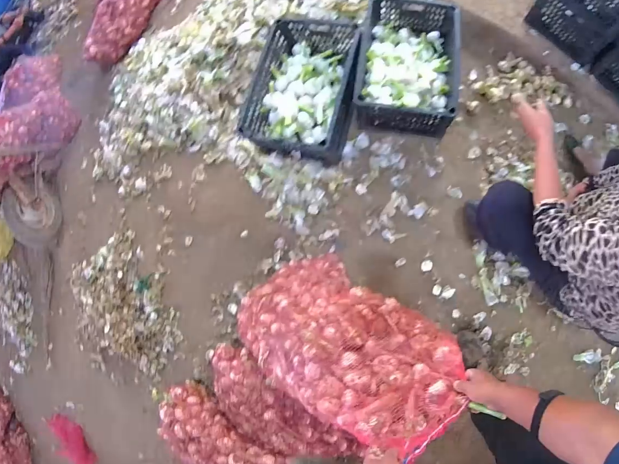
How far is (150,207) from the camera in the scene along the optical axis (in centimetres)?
129.6

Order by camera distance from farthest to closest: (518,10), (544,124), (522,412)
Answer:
1. (518,10)
2. (544,124)
3. (522,412)

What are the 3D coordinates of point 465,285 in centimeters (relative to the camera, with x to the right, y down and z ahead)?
(52.0, 18.0, 103.5)

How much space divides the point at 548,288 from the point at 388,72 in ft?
2.605

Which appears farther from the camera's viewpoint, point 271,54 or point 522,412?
point 271,54

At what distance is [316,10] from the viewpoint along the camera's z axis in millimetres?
1122

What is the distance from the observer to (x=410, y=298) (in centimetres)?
106.9

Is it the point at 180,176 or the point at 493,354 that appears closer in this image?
the point at 493,354

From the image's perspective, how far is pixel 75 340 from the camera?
1.305 m

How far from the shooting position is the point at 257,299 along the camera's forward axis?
3.191 feet

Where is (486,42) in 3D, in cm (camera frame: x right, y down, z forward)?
(64.0, -74.4, 100.9)

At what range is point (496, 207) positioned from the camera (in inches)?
26.76

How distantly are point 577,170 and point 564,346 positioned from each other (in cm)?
68.7

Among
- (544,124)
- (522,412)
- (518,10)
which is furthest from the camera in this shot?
(518,10)

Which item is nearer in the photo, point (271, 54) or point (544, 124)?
point (544, 124)

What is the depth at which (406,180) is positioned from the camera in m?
1.088

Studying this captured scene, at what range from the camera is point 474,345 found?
0.987 m

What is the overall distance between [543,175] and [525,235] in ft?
0.545

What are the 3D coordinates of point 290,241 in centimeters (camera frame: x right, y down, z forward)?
(-6.4, 3.3, 116.0)

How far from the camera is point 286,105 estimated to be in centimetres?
106.8

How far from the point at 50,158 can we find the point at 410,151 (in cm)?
180.0

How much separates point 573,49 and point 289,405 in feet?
5.304

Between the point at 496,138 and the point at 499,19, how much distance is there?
0.487 metres
